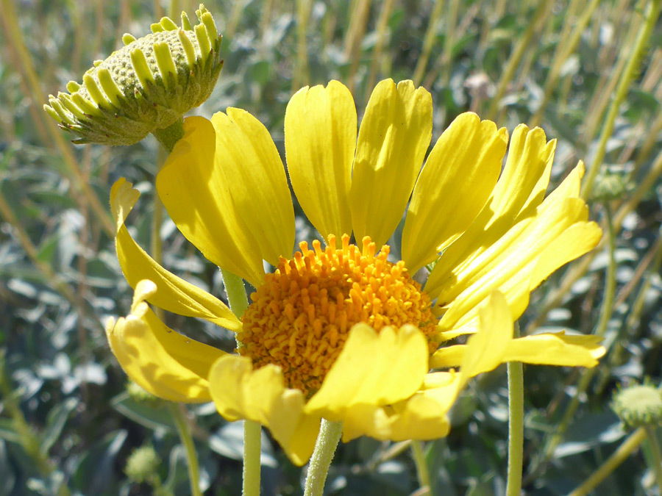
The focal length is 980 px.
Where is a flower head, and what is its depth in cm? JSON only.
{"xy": [357, 282], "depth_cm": 9.9}
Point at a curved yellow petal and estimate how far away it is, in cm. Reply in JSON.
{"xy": [535, 351], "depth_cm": 7.6}
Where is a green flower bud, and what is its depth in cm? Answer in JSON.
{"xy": [142, 83], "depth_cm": 9.0}
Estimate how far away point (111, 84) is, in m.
0.089
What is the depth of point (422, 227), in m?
0.107
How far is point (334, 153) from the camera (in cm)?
10.6
